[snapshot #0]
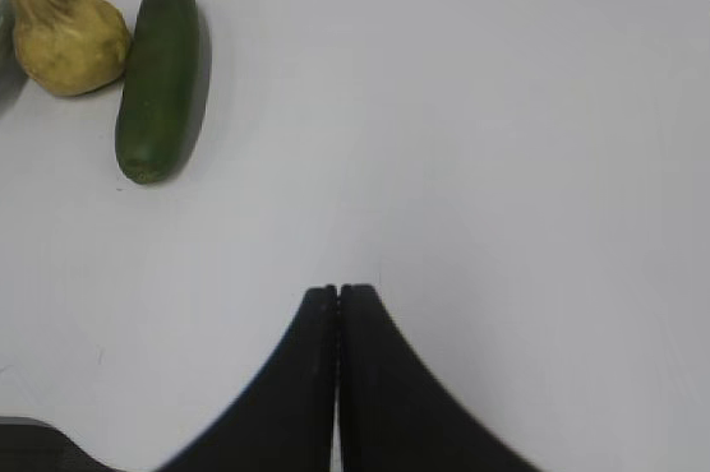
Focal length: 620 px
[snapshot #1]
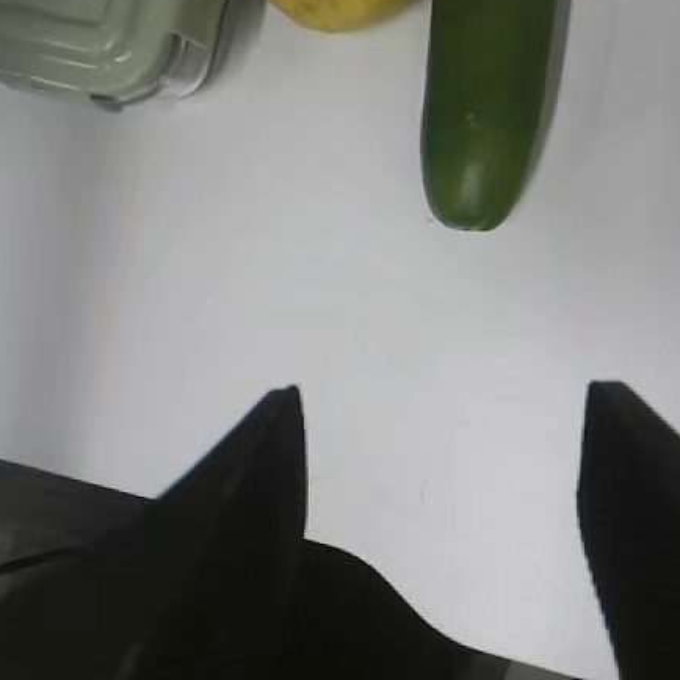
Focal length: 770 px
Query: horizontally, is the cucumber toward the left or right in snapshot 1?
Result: Right
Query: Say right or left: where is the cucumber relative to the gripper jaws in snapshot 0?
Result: Left
